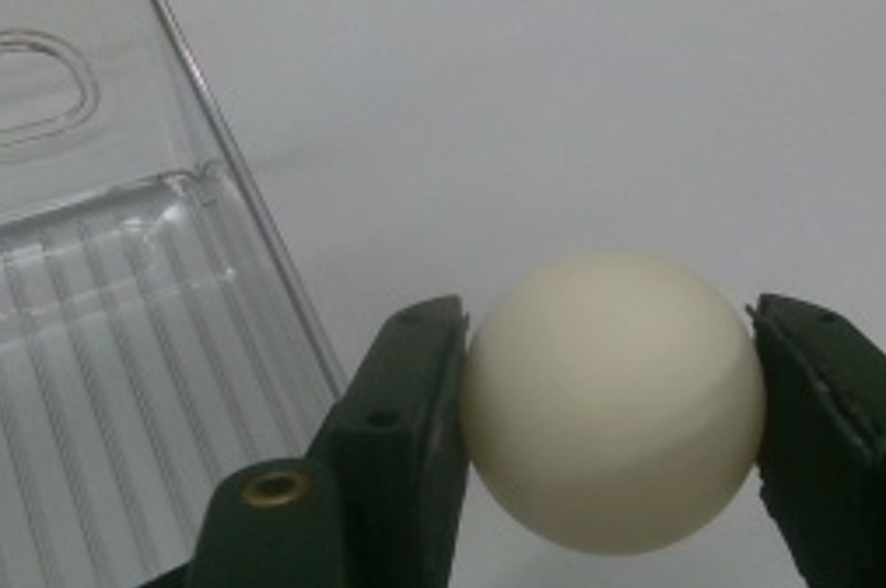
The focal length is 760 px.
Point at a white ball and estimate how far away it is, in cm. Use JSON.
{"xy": [611, 407], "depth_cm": 8.7}
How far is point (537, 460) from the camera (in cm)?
8.8
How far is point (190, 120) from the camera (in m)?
0.246
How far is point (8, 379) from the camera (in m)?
0.198
